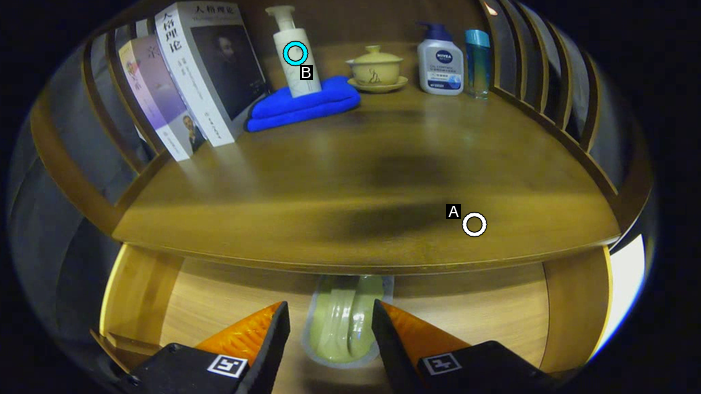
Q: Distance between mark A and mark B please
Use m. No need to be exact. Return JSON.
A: {"result_m": 0.28}
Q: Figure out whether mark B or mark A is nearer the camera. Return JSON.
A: {"result": "mark A"}
